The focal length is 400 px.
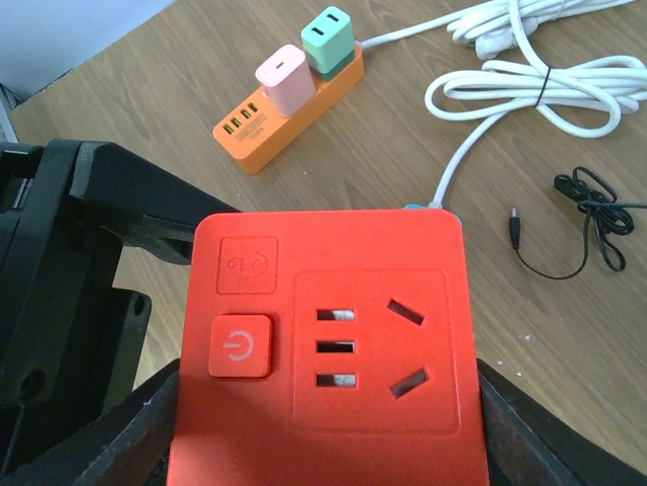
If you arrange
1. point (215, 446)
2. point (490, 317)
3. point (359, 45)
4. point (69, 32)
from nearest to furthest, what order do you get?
point (215, 446) → point (490, 317) → point (359, 45) → point (69, 32)

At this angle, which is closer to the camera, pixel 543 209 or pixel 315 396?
pixel 315 396

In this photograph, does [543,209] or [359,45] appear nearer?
[543,209]

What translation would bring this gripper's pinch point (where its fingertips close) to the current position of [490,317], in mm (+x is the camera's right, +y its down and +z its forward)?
(130, 24, 214)

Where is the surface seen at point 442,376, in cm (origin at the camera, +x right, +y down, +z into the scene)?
(2.2, 2.5, 7.5)

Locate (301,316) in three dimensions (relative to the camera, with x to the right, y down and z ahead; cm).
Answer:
(-0.5, 1.5, 8.1)

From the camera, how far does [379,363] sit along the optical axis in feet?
0.252

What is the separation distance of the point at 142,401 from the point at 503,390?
0.072m

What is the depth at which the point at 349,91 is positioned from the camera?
394mm

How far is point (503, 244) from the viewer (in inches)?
12.77

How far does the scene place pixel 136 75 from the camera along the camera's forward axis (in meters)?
0.452

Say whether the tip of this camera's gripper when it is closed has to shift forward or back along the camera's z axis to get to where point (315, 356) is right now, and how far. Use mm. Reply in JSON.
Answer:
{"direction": "back", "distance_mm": 18}

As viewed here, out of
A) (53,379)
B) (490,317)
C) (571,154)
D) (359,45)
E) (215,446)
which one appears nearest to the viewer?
(215,446)

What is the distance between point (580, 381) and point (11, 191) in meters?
0.346

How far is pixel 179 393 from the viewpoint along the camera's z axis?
0.079m

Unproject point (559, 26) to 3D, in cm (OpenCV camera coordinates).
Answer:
(22.5, -20.8, 37.5)

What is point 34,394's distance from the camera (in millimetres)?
96

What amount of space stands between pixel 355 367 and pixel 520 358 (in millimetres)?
269

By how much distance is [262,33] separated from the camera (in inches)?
17.19

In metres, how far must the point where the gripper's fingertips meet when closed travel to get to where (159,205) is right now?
0.067

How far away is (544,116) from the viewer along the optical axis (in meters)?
0.351

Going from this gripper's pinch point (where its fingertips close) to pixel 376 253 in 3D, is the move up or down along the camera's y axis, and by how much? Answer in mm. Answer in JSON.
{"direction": "up", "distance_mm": 31}

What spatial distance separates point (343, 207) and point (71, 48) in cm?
43.1

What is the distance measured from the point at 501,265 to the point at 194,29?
1.383ft

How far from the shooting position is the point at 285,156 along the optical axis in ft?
1.262

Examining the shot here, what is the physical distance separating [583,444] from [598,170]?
1.116 feet

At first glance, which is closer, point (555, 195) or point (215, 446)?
point (215, 446)
